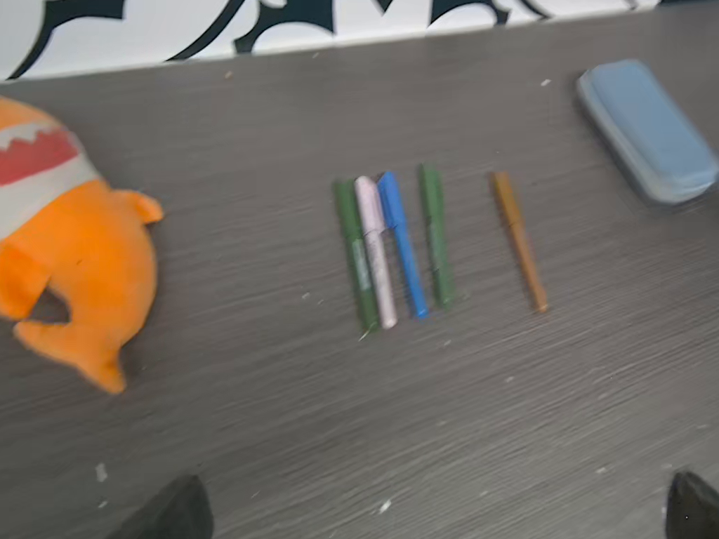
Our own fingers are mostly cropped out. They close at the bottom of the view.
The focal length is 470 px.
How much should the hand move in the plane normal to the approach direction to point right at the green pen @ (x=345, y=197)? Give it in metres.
Left 0.072m / down 0.075m
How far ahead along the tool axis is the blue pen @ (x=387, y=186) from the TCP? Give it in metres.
0.344m
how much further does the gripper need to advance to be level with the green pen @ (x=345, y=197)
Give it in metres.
0.338m
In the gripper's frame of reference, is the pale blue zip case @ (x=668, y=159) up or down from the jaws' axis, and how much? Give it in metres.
Down 0.055m
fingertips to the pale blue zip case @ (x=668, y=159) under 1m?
Yes
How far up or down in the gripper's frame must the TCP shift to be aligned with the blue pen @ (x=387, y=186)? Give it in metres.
Down 0.067m
